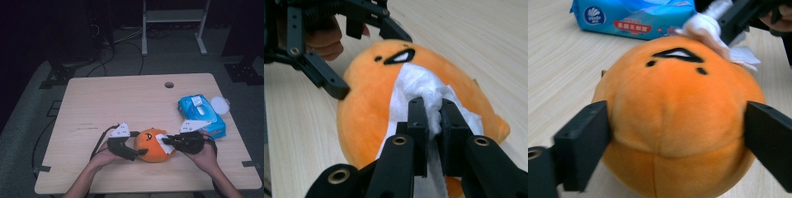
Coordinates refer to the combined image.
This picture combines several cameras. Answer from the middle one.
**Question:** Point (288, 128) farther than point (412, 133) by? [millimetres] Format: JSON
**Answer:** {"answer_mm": 169}

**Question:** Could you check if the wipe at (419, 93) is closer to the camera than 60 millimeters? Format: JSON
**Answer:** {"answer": false}

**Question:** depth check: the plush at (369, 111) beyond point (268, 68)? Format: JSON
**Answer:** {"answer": false}

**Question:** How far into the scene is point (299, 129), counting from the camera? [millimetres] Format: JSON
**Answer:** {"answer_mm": 235}

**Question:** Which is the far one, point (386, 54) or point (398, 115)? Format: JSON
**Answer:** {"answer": "point (386, 54)"}

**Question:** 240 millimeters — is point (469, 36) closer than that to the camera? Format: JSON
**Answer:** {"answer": false}

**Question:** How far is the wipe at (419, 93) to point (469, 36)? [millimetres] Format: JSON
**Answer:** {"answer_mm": 261}

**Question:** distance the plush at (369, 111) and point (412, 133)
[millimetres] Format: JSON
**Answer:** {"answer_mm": 38}

